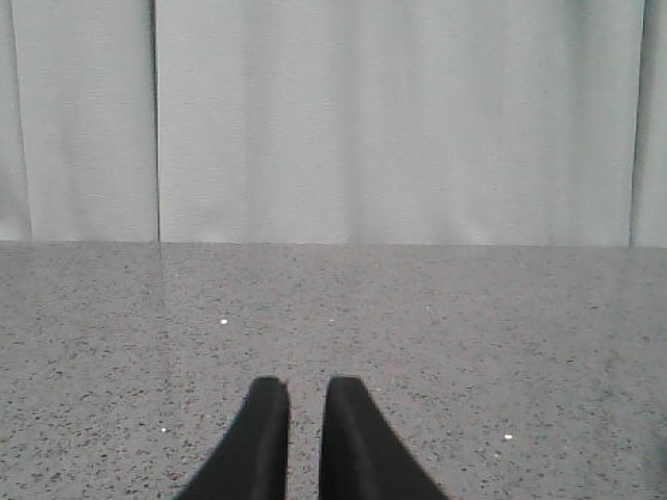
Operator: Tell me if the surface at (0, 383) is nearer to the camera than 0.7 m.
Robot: yes
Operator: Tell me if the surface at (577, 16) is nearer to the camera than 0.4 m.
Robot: no
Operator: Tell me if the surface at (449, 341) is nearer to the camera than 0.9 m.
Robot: yes
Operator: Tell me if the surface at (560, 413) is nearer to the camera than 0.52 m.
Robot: yes
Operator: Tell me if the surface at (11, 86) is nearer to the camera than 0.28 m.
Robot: no
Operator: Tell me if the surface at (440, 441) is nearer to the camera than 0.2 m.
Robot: no
